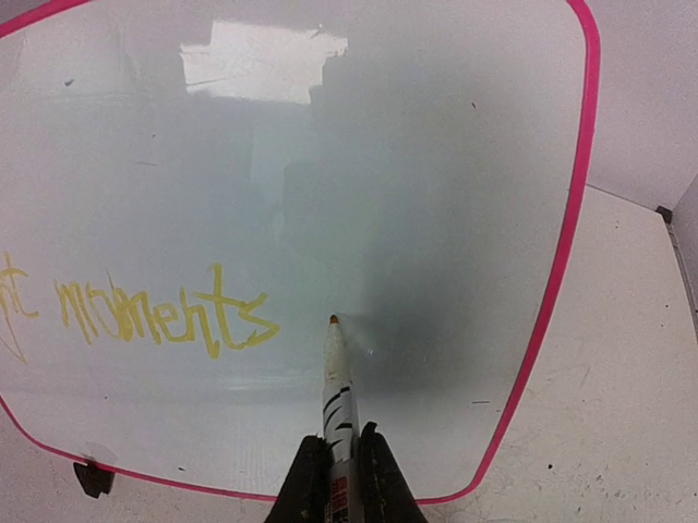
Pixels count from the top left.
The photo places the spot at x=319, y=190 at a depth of 13.1 cm.
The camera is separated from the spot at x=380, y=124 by 12.1 cm.
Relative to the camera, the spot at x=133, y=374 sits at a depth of 17.2 cm.
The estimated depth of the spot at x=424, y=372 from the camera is 16.8 cm.
